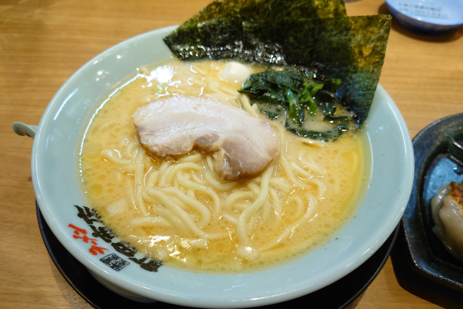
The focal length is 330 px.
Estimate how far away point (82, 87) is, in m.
0.192
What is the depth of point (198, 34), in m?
0.234
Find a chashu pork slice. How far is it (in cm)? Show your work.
Pixel: (209, 134)
Endpoints: (132, 115), (278, 152)
Size in pixels = sqrt((278 - 132)^2 + (152 - 115)^2) = 151 px
Real size ≈ 8.3 cm
Depth = focal length * real size / size in pixels = 330 * 8.3 / 151 = 18.1 cm
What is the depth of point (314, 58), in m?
0.227
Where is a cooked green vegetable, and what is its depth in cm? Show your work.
Pixel: (297, 101)
Endpoints: (247, 79), (351, 126)
Size in pixels = sqrt((351 - 247)^2 + (126 - 79)^2) = 114 px
Real size ≈ 7.3 cm
Depth = focal length * real size / size in pixels = 330 * 7.3 / 114 = 21.1 cm
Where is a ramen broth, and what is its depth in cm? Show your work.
Pixel: (207, 201)
Endpoints: (80, 155), (353, 212)
Size in pixels = sqrt((353 - 80)^2 + (212 - 155)^2) = 279 px
Real size ≈ 14.3 cm
Depth = focal length * real size / size in pixels = 330 * 14.3 / 279 = 16.9 cm
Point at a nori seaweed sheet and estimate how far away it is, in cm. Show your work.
Pixel: (328, 51)
Endpoints: (243, 29), (381, 67)
Size in pixels = sqrt((381 - 243)^2 + (67 - 29)^2) = 143 px
Real size ≈ 9.0 cm
Depth = focal length * real size / size in pixels = 330 * 9.0 / 143 = 20.8 cm
